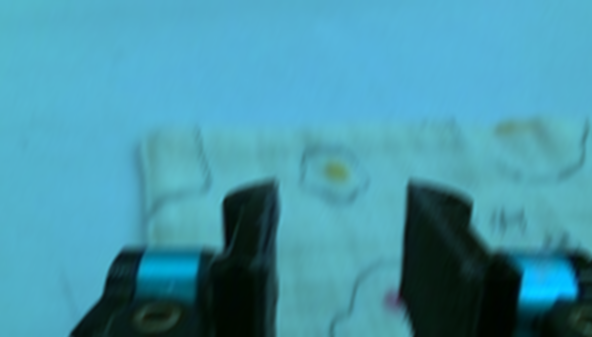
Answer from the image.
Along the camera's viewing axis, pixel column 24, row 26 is 242 mm out.
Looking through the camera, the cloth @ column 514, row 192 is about 233 mm away.
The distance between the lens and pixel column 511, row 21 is 331 mm.
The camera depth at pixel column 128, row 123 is 214 mm.
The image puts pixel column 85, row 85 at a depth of 224 mm.
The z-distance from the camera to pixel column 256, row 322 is 74 mm.
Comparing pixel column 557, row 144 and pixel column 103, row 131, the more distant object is pixel column 557, row 144.
